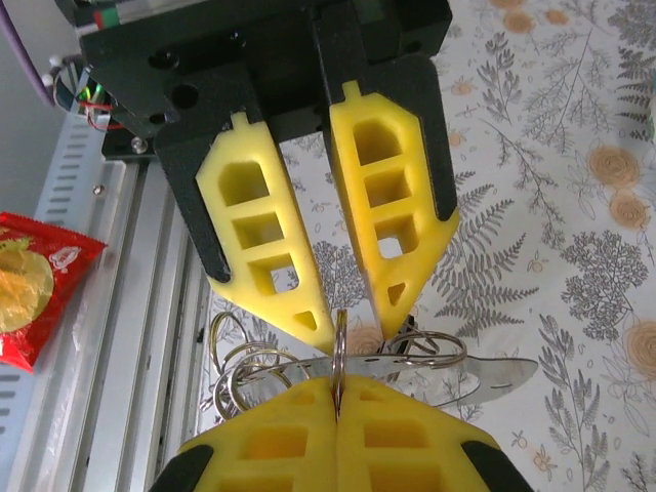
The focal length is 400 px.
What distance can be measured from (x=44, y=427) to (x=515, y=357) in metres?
0.318

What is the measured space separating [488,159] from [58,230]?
344 millimetres

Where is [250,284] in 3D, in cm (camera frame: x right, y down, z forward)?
(-2.0, 1.0, 9.9)

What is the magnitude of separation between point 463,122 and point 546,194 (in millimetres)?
92

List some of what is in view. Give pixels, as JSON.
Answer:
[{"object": "thin wire ring", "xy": [340, 354]}, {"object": "flat silver plate", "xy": [482, 379]}]

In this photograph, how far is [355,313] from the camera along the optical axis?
28.4 cm

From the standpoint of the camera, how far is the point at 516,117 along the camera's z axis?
34.7cm

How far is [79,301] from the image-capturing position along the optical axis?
295 millimetres

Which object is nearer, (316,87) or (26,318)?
(316,87)

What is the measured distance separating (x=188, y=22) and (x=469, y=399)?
0.257m

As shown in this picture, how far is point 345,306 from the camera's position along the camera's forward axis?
0.938ft

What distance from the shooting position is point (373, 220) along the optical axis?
0.099m

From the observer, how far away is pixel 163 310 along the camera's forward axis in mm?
294

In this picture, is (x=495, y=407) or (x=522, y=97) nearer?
(x=495, y=407)

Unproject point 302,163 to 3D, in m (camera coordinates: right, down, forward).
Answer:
(-0.024, -0.069, 0.336)

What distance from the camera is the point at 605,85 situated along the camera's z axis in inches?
14.02

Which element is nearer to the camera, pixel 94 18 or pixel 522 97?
pixel 94 18

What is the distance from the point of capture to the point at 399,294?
104 mm
